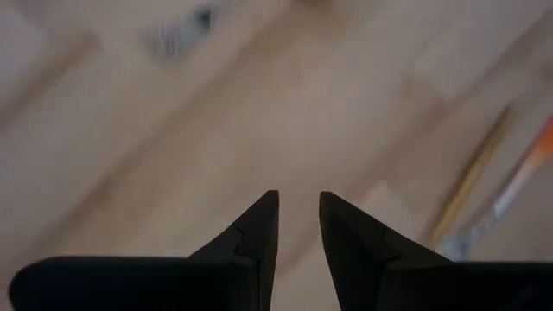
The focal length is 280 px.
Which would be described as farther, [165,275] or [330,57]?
[330,57]

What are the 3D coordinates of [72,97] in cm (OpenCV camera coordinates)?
(-14.5, -4.3, 19.4)

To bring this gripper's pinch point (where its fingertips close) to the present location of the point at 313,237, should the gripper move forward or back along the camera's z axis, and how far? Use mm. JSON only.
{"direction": "forward", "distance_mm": 104}

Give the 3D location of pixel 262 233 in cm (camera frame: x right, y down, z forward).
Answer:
(-0.4, 1.9, 7.0)

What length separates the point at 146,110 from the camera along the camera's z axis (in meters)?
0.20

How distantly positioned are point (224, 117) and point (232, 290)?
0.18m

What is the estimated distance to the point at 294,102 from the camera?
211mm

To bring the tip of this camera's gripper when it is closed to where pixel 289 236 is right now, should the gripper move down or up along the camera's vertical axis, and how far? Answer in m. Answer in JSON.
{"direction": "down", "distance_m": 0.040}

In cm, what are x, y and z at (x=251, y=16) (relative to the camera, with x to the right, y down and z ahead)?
(-2.0, -10.5, 20.6)

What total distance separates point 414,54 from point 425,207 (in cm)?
12.2

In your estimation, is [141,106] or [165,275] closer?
[165,275]

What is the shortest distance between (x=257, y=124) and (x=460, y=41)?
0.18 m

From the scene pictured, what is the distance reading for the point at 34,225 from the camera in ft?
0.63

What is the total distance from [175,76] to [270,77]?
0.07 metres

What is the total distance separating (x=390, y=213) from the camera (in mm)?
220

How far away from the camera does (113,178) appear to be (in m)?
0.20

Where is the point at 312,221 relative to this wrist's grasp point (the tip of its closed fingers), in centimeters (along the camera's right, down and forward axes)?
(1.6, 2.9, 10.4)

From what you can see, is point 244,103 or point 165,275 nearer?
point 165,275

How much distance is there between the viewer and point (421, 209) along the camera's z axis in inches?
8.78

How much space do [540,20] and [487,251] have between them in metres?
0.20

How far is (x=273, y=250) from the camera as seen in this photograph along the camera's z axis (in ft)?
0.28

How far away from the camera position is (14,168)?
0.625 feet

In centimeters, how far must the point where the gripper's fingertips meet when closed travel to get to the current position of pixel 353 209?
2.6

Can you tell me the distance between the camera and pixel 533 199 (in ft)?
0.77

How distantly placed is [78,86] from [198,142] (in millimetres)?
92
